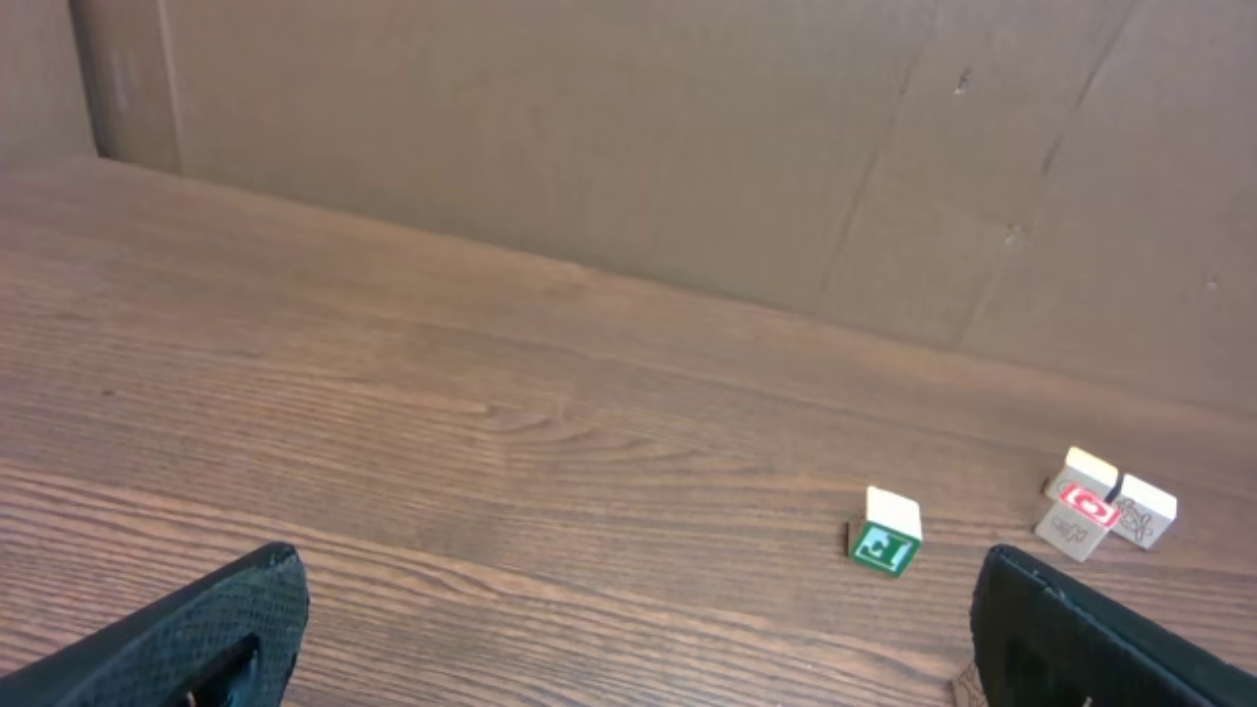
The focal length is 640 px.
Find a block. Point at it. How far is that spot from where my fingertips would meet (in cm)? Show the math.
Where the fingertips would meet: pixel (624, 580), depth: about 9.5 cm
Block: pixel (884, 537), depth: about 33.5 cm
Ahead = object depth - fingertip depth = 33.5 - 9.5 = 24.0 cm
Right of the fingertips: about 13.5 cm
Down from the fingertips: about 6.2 cm
Distance = sqrt(ahead^2 + right^2 + down^2) = sqrt(24.0^2 + 13.5^2 + 6.2^2) = 28.2 cm
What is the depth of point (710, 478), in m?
0.38
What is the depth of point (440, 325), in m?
0.47
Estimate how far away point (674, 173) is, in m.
0.58
